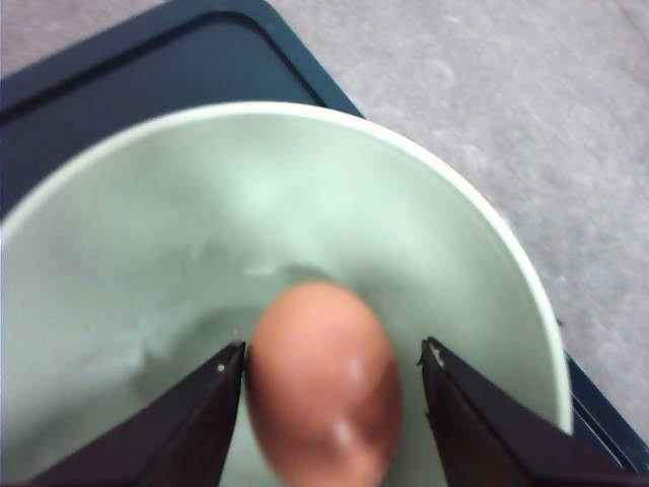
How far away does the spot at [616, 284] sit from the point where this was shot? 19.0 cm
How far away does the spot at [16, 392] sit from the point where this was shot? 10.0 cm
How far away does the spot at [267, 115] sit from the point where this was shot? 11.7 cm
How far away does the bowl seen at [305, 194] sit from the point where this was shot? 14.0 cm
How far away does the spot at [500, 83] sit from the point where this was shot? 21.0 cm
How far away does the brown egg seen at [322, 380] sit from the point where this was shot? 10.5 cm
